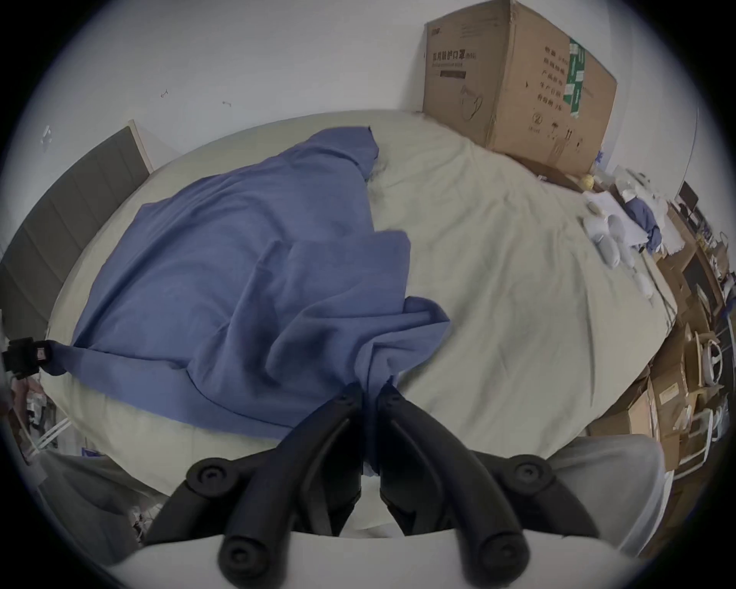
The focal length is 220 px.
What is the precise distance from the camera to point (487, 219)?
0.246 m

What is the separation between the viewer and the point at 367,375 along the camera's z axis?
0.110 meters

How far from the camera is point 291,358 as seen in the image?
0.135 meters

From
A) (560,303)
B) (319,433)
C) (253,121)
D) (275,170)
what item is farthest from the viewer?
(253,121)

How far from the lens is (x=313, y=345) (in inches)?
5.42

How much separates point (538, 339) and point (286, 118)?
46.22 inches

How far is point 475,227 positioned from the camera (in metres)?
0.233

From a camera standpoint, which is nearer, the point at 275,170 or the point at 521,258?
the point at 521,258

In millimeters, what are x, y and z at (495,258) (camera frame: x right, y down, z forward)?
(136, -39, 205)

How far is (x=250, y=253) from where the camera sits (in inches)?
7.80

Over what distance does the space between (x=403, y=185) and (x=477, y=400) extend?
0.913 ft

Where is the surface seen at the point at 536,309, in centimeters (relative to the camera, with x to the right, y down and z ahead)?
(16.2, 1.4, 16.9)

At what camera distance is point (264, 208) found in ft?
0.781

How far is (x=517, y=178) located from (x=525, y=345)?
0.390 metres

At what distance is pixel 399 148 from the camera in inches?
15.30

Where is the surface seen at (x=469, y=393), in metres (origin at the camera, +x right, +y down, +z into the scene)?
(0.071, 0.069, 0.132)

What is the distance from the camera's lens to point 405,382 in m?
0.139

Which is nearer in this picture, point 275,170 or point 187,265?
point 187,265

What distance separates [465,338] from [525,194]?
0.336 m

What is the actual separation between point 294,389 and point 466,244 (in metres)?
0.213

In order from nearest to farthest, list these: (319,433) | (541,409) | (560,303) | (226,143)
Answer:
(319,433) → (541,409) → (560,303) → (226,143)

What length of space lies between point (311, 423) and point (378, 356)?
0.059m

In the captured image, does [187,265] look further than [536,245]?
No
